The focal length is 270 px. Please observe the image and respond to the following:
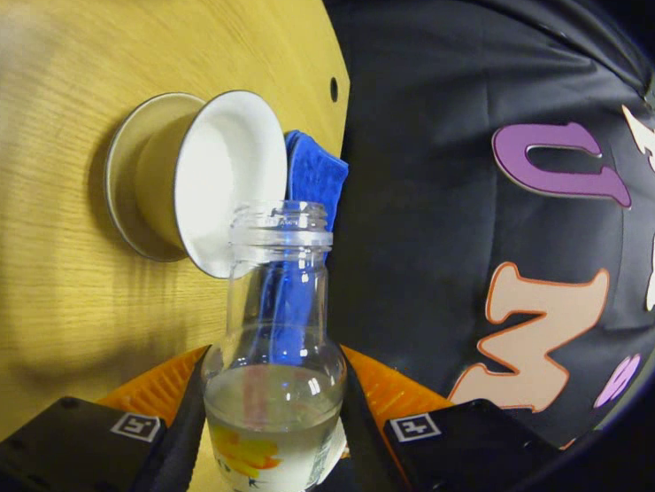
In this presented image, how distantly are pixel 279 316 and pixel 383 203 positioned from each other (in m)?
0.50

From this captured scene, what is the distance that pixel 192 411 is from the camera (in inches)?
2.88

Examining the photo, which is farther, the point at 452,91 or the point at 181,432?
the point at 452,91

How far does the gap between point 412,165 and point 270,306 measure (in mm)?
564

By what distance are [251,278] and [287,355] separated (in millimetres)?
38

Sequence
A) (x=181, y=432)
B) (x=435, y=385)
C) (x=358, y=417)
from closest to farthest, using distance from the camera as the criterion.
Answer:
(x=181, y=432), (x=358, y=417), (x=435, y=385)

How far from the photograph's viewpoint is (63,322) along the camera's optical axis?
7.8 cm

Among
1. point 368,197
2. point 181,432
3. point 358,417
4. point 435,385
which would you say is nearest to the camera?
point 181,432

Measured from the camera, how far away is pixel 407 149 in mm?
579

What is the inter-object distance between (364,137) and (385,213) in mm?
236

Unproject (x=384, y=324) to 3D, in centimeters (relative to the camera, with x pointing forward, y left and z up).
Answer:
(49.5, -11.7, -17.0)

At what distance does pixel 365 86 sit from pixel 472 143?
12.60 inches

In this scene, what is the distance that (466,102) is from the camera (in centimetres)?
48.1

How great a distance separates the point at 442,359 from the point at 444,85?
27.44 inches

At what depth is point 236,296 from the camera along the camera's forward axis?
10.2 cm

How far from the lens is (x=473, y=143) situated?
0.51 meters

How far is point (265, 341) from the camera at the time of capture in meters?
0.10

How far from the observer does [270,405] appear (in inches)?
3.33

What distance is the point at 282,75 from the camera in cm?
25.9

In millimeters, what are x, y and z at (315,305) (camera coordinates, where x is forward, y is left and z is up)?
(107, 4, -27)

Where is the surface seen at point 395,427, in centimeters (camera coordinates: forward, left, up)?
(6.8, -2.8, -7.1)

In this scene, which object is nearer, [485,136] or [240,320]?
[240,320]
